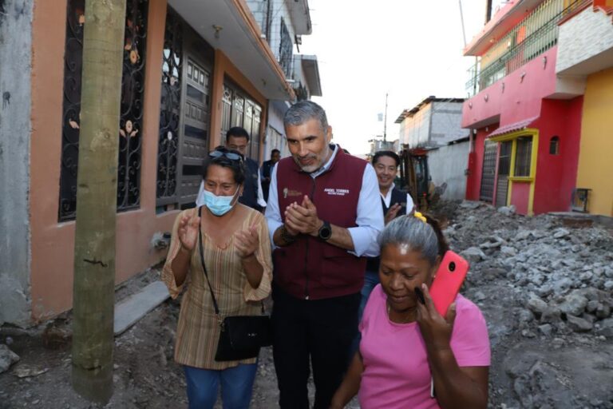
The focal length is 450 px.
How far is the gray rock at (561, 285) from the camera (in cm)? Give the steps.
Endpoints: (553, 291), (572, 281)
Real span ≈ 27.1 cm
Apparent span = √((572 − 553)² + (291 − 281)²) = 21 px
Distance = focal length × real span ÷ apparent span = 450 × 27.1 ÷ 21 = 580.7 cm
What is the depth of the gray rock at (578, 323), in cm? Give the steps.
Endpoints: (566, 321), (592, 328)
Real span ≈ 27.7 cm
Apparent span = √((592 − 566)² + (328 − 321)²) = 27 px
Distance = focal length × real span ÷ apparent span = 450 × 27.7 ÷ 27 = 461.7 cm
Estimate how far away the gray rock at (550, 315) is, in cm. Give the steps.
Endpoints: (540, 318), (561, 318)
Real span ≈ 23.4 cm
Apparent span = 561 − 540 = 21 px
Distance = focal length × real span ÷ apparent span = 450 × 23.4 ÷ 21 = 501.4 cm
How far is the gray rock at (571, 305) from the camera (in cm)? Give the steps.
Endpoints: (560, 303), (583, 312)
Real span ≈ 27.0 cm
Apparent span = √((583 − 560)² + (312 − 303)²) = 25 px
Distance = focal length × real span ÷ apparent span = 450 × 27.0 ÷ 25 = 486.0 cm
